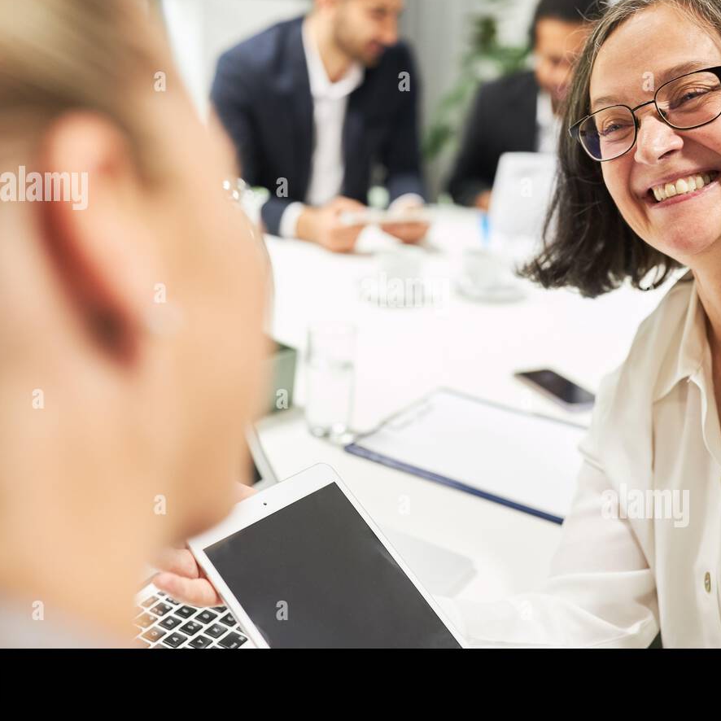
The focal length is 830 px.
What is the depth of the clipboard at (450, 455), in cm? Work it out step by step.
Edges: (346, 445), (564, 518)
Physical size across the line of sight ≈ 26.9 cm
Size in pixels = √((564 - 346)² + (518 - 445)²) = 230 px
Depth = focal length · physical size / size in pixels = 830 · 26.9 / 230 = 97.1 cm
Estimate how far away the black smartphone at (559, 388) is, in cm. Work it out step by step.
Edges: (522, 370), (589, 408)
Physical size across the line of sight ≈ 10.6 cm
Size in pixels = √((589 - 522)² + (408 - 370)²) = 77 px
Depth = focal length · physical size / size in pixels = 830 · 10.6 / 77 = 114.3 cm
